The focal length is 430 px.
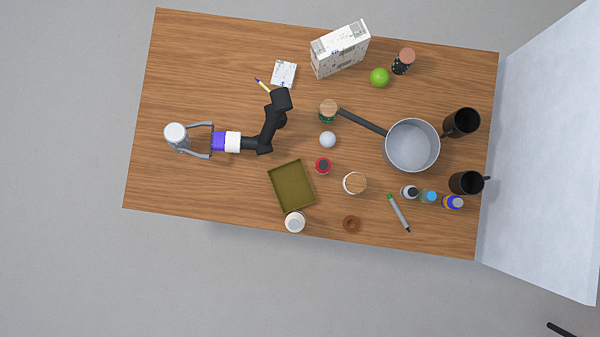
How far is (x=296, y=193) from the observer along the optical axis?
1.436 meters

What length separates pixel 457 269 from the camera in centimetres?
209.0

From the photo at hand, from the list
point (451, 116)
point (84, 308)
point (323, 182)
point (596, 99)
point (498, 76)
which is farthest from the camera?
point (84, 308)

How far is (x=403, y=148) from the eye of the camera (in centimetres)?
143.4

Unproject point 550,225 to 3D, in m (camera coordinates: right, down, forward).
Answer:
(0.626, 0.141, 1.083)

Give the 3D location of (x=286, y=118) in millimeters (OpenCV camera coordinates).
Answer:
(-43, -167, 1435)

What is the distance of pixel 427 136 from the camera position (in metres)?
1.431

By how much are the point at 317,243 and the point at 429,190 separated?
88.1cm

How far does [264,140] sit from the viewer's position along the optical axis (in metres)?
1.319

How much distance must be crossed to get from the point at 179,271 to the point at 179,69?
108.4 cm

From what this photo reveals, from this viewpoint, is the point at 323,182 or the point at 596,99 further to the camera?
the point at 323,182

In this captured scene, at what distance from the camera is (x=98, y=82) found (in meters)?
2.200

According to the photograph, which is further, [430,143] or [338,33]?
[430,143]

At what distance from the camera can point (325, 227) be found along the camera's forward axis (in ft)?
4.688

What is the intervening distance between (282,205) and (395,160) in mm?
402

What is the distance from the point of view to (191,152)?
52.23 inches

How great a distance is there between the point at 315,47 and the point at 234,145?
380mm
